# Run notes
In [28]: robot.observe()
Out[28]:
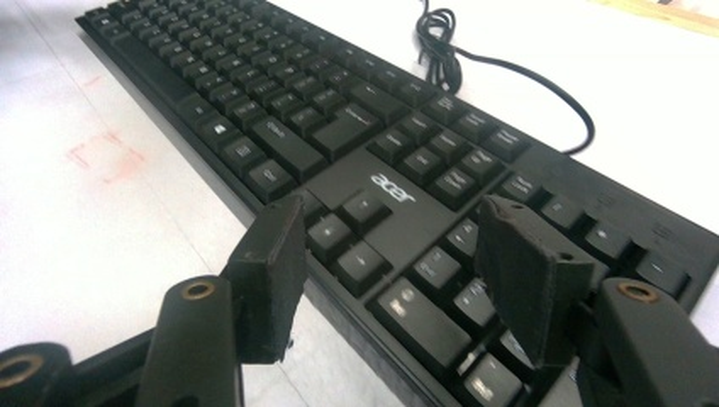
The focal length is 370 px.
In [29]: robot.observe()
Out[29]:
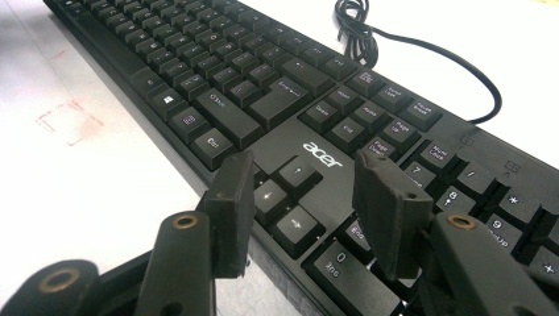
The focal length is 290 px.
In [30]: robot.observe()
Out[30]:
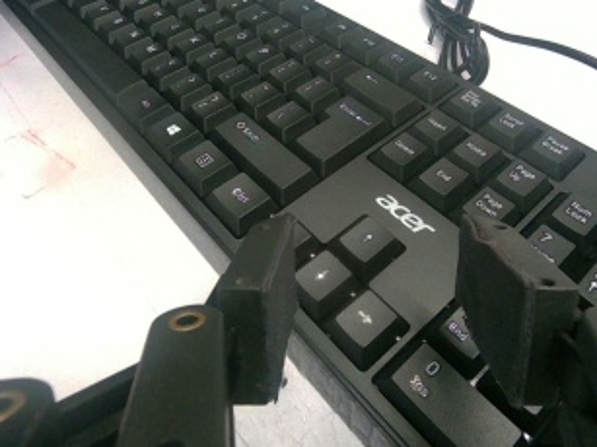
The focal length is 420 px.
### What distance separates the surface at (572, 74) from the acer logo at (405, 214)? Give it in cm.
14.7

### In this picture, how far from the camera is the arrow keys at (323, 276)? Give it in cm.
12.8

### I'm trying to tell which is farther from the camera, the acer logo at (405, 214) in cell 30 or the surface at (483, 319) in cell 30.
acer logo at (405, 214) in cell 30

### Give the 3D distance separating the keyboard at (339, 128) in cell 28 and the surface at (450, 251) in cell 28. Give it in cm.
8.6

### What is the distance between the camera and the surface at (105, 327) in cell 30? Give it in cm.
14.7

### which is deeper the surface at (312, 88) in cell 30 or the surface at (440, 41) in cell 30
surface at (440, 41) in cell 30

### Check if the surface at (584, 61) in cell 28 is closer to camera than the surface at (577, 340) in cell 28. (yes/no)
no

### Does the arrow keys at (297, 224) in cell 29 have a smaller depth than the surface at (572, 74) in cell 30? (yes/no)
yes

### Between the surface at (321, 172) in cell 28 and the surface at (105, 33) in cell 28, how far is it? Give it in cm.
23.1

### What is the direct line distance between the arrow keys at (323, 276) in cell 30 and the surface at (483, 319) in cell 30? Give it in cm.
5.5

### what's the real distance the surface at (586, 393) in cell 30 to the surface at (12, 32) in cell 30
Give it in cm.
33.8

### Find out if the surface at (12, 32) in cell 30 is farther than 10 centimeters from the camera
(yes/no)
yes

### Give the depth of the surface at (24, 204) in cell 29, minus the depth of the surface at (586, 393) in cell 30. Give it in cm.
9.4

